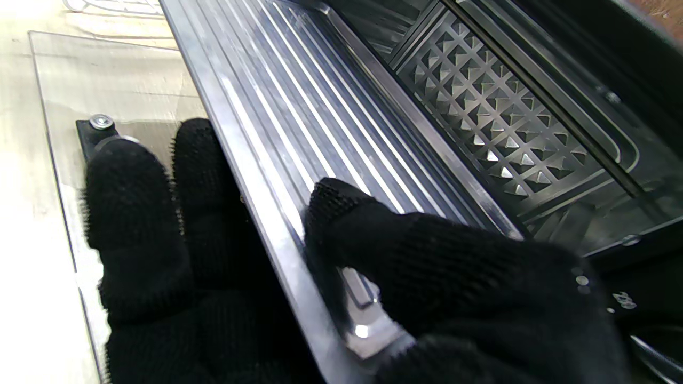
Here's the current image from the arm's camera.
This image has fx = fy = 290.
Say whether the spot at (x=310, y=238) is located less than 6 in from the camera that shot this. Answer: yep
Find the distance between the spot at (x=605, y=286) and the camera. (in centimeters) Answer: 11.2 cm
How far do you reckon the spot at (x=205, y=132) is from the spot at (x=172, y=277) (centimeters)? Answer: 5.4 cm
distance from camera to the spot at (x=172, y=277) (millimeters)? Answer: 70 mm
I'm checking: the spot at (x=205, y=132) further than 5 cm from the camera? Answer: yep
